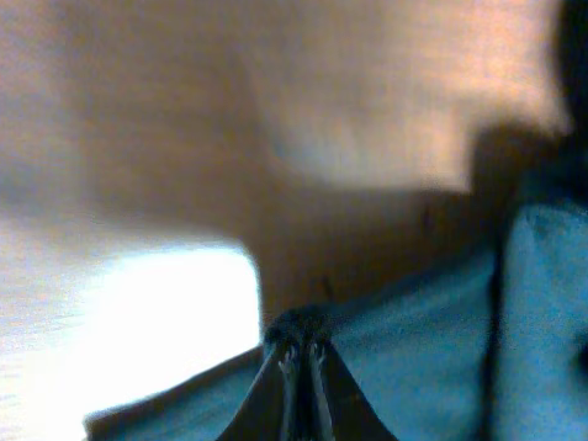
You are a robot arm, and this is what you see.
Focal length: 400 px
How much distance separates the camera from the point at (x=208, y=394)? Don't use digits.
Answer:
thirteen centimetres
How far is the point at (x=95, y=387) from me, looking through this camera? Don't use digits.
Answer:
twelve centimetres
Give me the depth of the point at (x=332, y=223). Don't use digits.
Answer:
twelve centimetres
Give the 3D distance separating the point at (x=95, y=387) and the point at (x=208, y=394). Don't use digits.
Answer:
three centimetres
